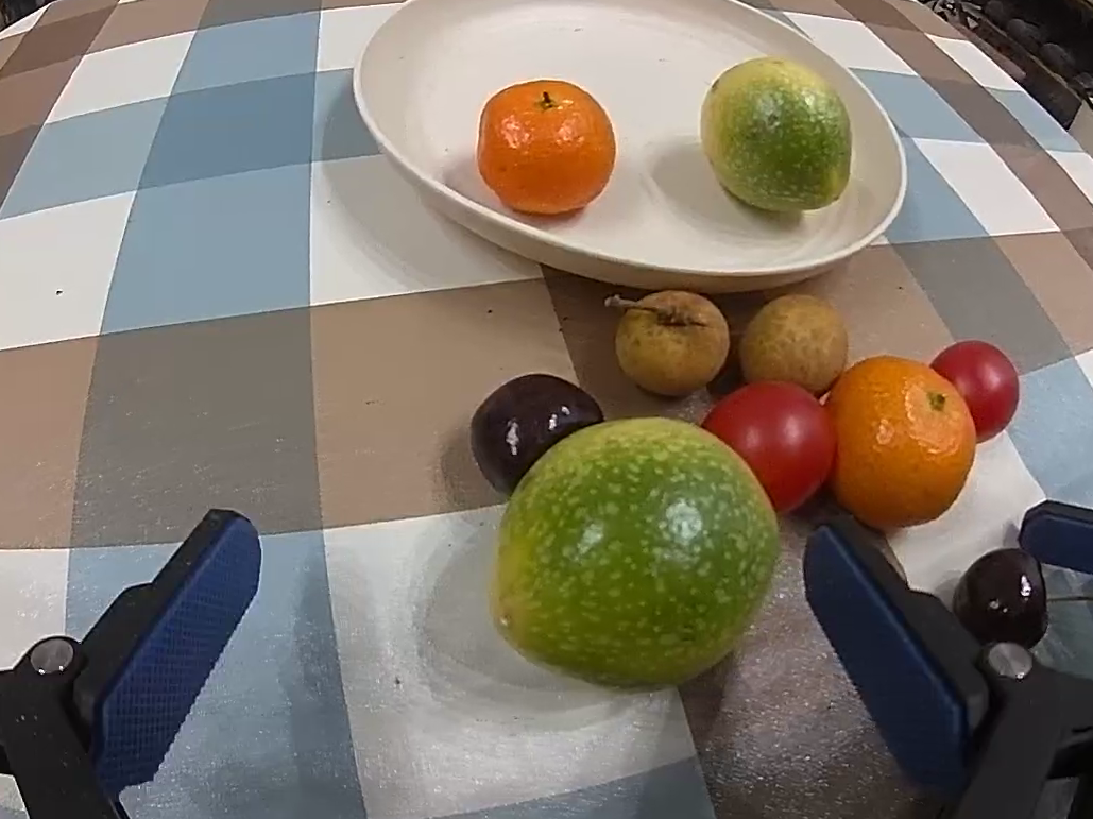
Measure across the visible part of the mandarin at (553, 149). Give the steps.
Actual span ≈ 4.8 cm
Edge pixels: (476, 149), (616, 149)
Span in pixels = 616 - 476 = 140 px
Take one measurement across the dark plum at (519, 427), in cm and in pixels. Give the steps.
Actual span ≈ 3.1 cm
Edge pixels: (476, 462), (574, 384)
Span in pixels = √((574 - 476)² + (462 - 384)²) = 125 px
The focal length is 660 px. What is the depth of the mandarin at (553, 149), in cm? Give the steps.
Distance from the camera = focal length · actual span / span in pixels = 660 · 4.8 / 140 = 22.6 cm
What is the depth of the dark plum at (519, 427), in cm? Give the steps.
Distance from the camera = focal length · actual span / span in pixels = 660 · 3.1 / 125 = 16.4 cm
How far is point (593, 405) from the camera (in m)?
0.159
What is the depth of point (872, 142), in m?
0.251
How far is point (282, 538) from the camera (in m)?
0.153
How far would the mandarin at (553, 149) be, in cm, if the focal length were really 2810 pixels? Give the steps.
Distance from the camera = focal length · actual span / span in pixels = 2810 · 4.8 / 140 = 96.3 cm
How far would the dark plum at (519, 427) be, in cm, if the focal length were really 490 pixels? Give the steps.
Distance from the camera = focal length · actual span / span in pixels = 490 · 3.1 / 125 = 12.2 cm
